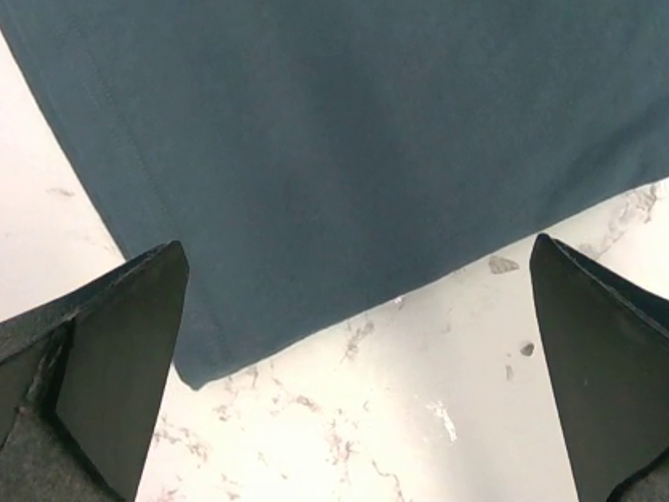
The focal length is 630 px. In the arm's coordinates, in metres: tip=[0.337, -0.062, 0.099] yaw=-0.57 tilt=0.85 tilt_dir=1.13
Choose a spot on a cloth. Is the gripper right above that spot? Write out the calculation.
Cloth: pixel (340, 40)
Where the gripper would land: (393, 219)
Gap right in the picture ≈ -0.020 m
Gap up in the picture ≈ 0.066 m
Picture right, in the arm's axes = (cos(yaw), sin(yaw)) = (cos(-0.57), sin(-0.57)) = (0.842, -0.540)
Picture up, in the arm's axes = (-sin(yaw), cos(yaw)) = (0.540, 0.842)
Move = gap right * picture right + gap up * picture up = -0.020 * (0.842, -0.540) + 0.066 * (0.540, 0.842) = (0.019, 0.066) m
Target = tip + move = (0.337, -0.062) + (0.019, 0.066) = (0.356, 0.004) m
Distance to move = sqrt(0.019^2 + 0.066^2) = 0.069 m
Lined up (within 0.02 m)? 0.069 >= 0.02, so no
